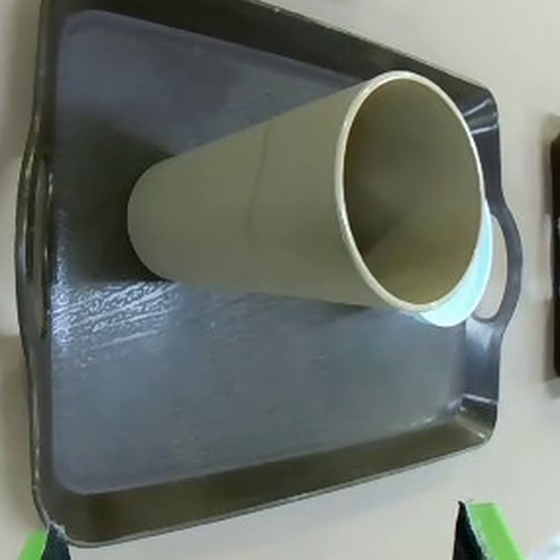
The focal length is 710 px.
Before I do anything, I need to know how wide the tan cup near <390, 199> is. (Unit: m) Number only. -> 0.073
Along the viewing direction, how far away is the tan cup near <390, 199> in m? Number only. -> 0.305
